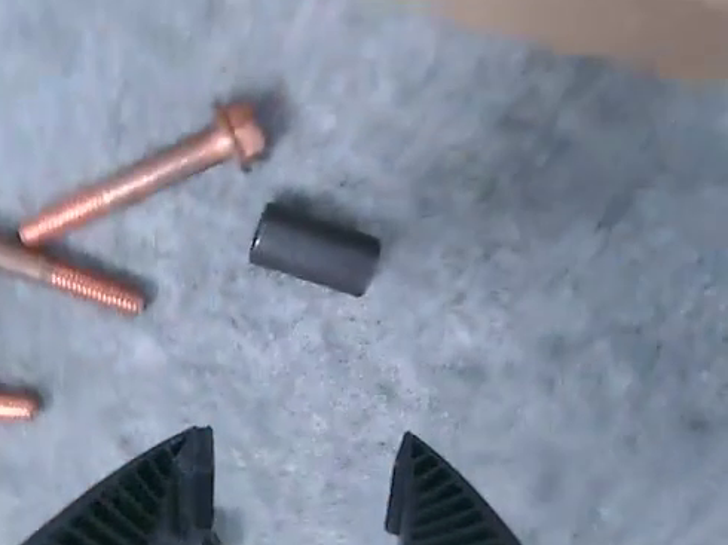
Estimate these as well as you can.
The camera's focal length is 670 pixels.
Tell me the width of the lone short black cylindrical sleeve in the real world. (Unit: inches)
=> 0.7 inches
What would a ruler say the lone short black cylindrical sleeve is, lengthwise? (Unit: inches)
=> 1.4 inches
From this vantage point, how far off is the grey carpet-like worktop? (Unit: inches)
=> 8.1 inches
